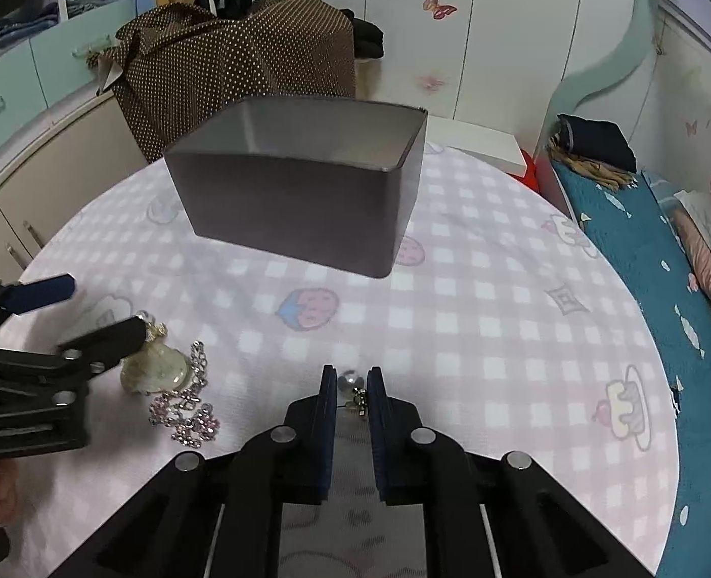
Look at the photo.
Input: What's the depth of the spot at (223, 255) in this frame (m)?
Output: Around 0.186 meters.
Input: Which is farther away in this picture, the spot at (140, 417) or the spot at (246, 478)?
Output: The spot at (140, 417) lies farther out.
Input: How far away from the viewer does the spot at (245, 468) sit (m)?
Output: Close to 0.062 meters.
Input: If I'm looking through this camera, how far away is the spot at (583, 281) (m)?
Output: 0.172 meters from the camera.
Input: Find the real distance, not the image one, between the spot at (583, 281) and the spot at (140, 417). Use m.
Output: Roughly 0.277 meters.
